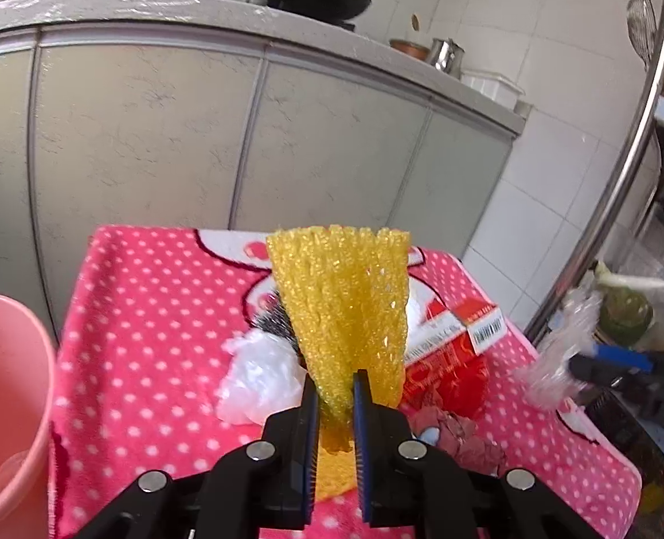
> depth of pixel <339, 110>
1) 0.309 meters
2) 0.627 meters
2
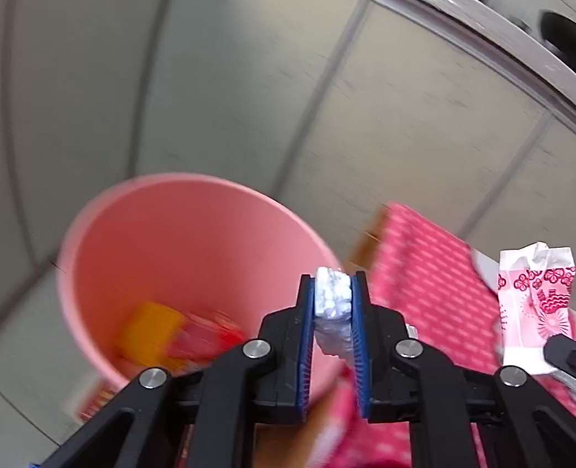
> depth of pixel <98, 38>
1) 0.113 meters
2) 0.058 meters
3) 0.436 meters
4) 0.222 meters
3
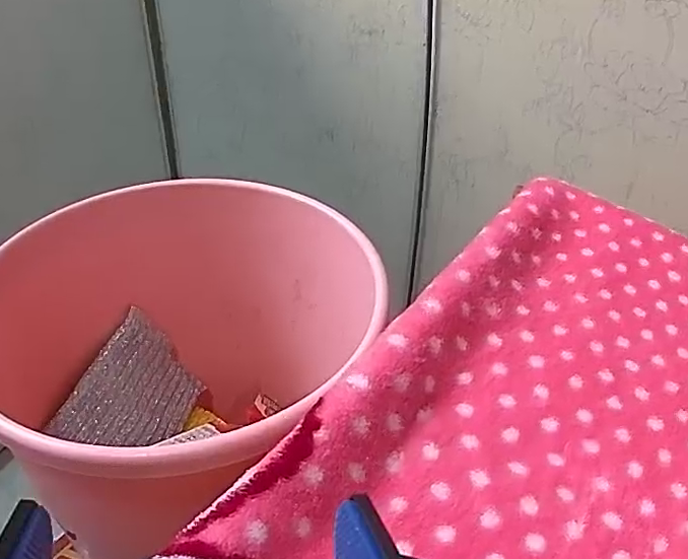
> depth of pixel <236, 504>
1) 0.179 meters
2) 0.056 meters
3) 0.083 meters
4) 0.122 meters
1
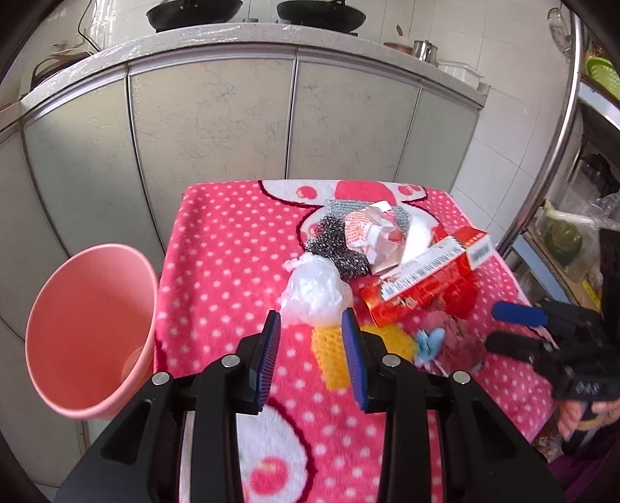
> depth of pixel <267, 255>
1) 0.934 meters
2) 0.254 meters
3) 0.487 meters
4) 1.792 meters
2
